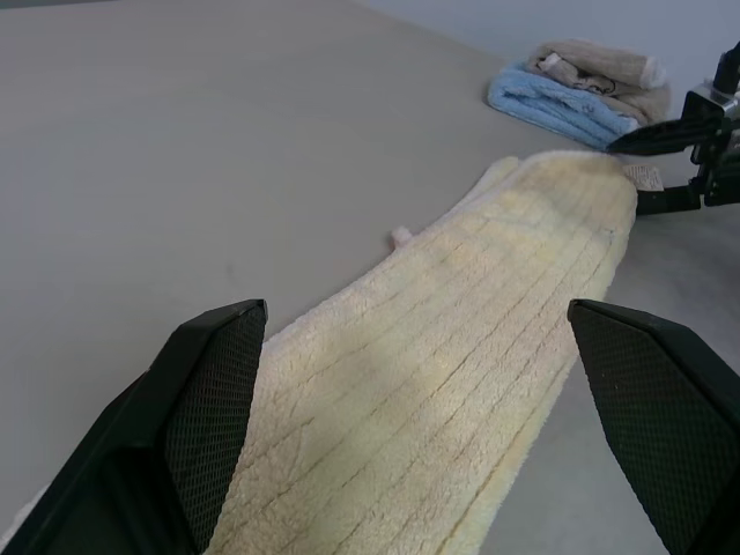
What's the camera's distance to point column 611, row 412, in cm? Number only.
8.8

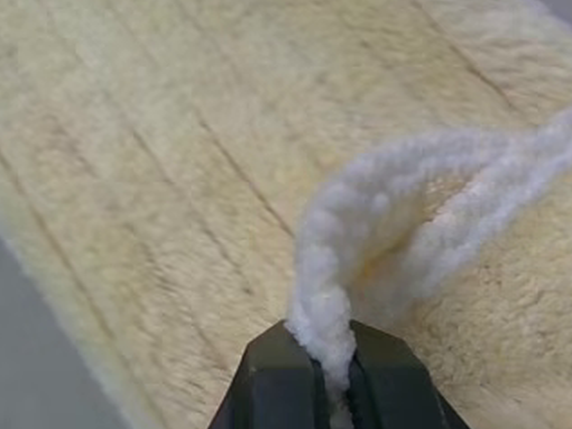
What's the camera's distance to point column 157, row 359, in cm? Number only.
10.5

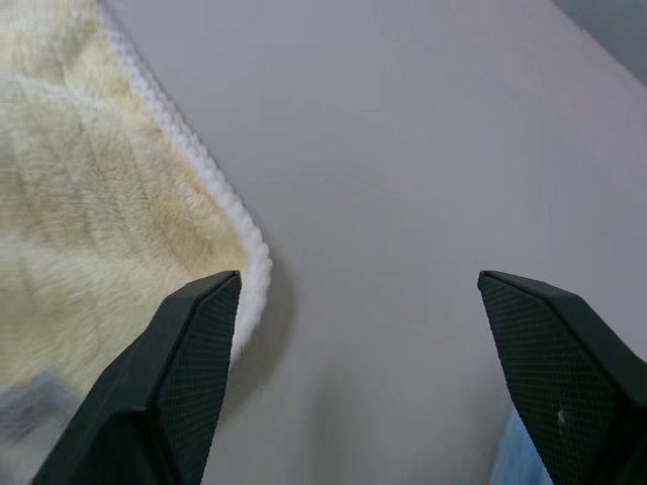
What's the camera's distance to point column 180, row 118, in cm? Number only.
18.9

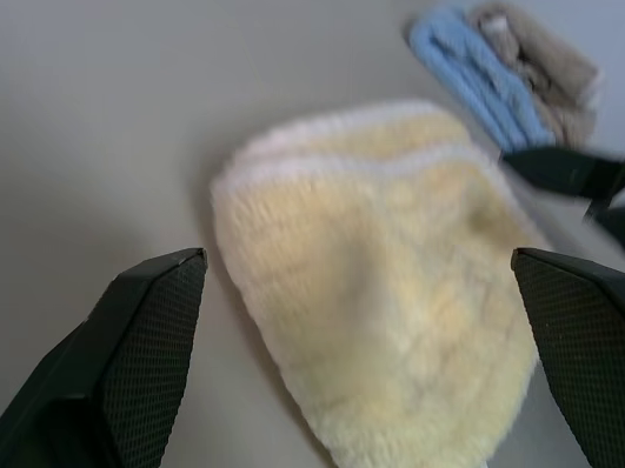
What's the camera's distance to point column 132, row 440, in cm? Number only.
6.5

